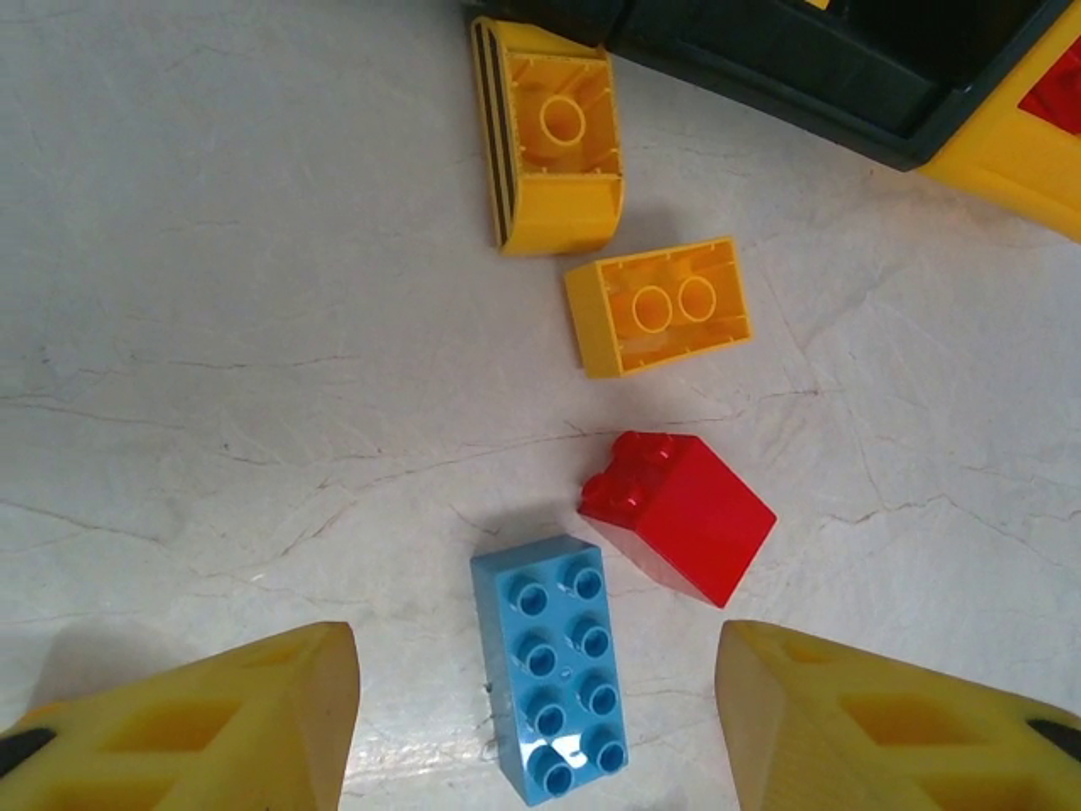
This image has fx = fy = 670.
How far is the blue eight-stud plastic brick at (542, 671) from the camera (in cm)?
18.3
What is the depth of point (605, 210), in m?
0.180
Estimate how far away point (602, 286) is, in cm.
17.5
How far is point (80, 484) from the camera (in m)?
0.147
